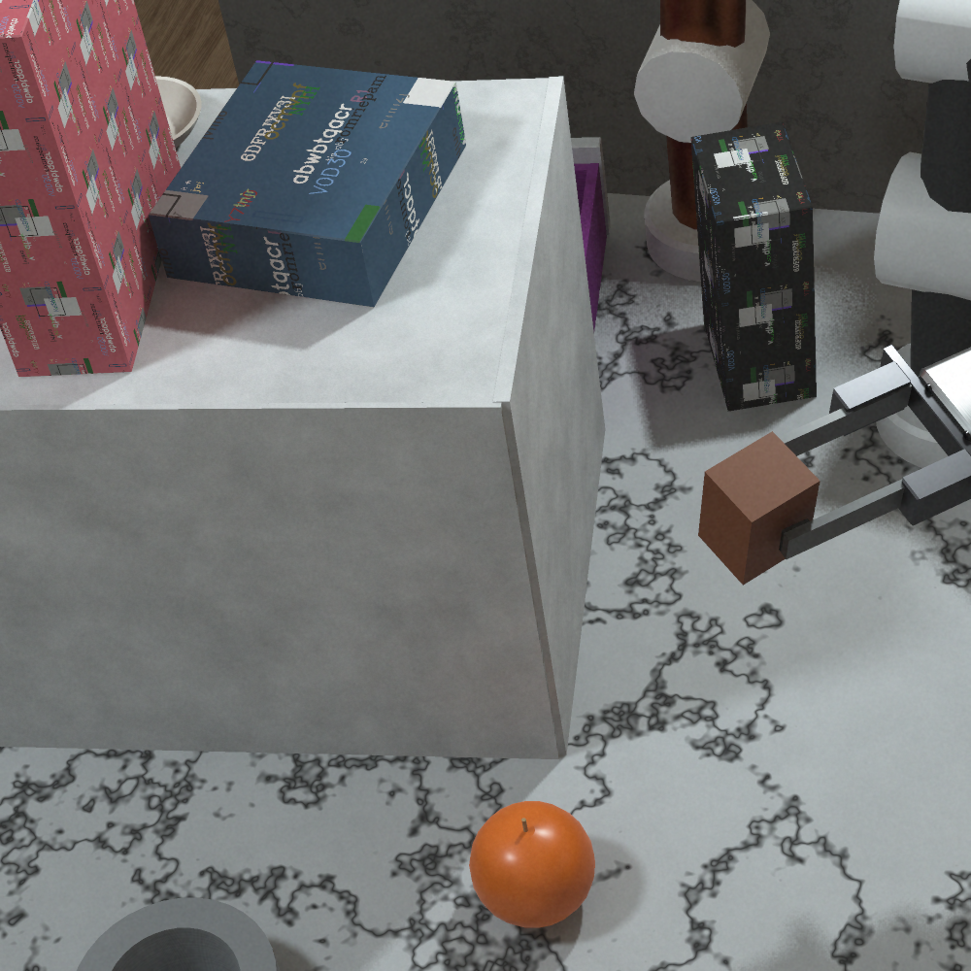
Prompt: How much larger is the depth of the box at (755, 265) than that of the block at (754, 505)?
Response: 0.37 m.

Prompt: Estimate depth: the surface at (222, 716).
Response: 1.31 m.

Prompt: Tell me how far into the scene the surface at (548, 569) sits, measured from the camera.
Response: 1.23 m.

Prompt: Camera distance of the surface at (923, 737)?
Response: 1.28 m.

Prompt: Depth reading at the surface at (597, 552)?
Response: 1.42 m.

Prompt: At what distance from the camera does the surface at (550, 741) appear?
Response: 1.29 m.

